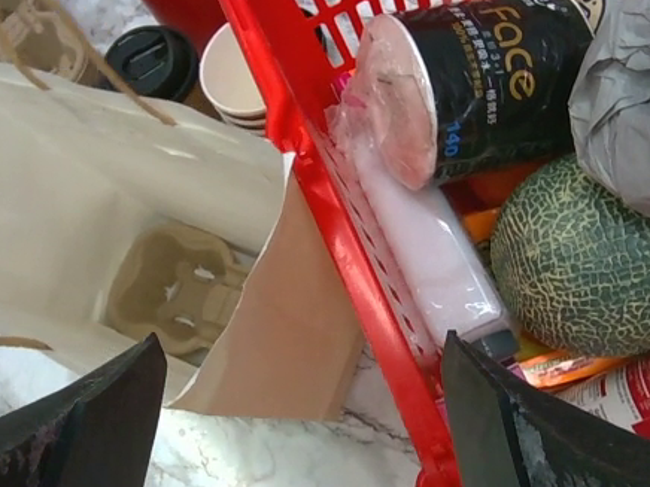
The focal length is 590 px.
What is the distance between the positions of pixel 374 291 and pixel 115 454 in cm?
14.2

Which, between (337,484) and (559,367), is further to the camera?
(337,484)

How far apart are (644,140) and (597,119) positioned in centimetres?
2.8

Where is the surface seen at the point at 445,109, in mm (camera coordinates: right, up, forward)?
(60, 67, 299)

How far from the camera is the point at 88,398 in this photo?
10.3cm

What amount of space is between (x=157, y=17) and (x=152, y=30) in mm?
78

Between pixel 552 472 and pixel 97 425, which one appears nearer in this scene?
pixel 552 472

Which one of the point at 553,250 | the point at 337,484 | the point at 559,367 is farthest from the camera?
the point at 337,484

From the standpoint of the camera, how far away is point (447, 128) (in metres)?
0.303

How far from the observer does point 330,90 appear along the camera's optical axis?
420 mm

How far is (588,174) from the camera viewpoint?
0.944 feet

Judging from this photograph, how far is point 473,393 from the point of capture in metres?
0.120

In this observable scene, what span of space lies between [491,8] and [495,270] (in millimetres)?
146

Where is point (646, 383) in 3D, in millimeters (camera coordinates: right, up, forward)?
(184, -80, 329)

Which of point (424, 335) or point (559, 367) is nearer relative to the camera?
point (424, 335)

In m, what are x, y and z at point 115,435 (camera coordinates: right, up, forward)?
(-0.041, -0.038, 0.113)

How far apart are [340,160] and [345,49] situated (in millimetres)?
97

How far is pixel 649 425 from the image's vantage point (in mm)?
323

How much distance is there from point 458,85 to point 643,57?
83mm

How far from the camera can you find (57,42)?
0.610 metres

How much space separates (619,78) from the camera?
0.264 m

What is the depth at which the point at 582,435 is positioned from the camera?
0.083 m

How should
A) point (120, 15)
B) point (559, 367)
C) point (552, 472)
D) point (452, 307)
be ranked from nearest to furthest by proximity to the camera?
point (552, 472)
point (452, 307)
point (559, 367)
point (120, 15)
